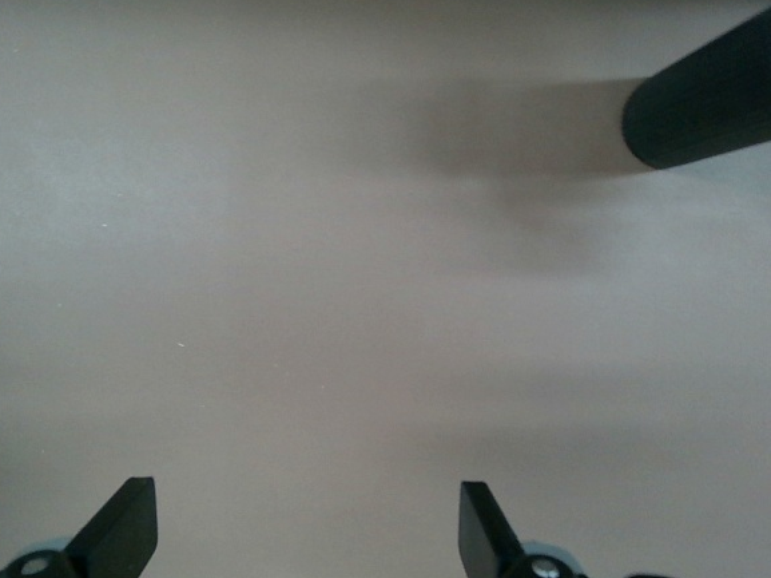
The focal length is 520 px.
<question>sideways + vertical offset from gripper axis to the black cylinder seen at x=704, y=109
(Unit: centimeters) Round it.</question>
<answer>right: 29, up: 18</answer>
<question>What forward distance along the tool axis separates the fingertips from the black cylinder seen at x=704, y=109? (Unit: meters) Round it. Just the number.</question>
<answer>0.26</answer>
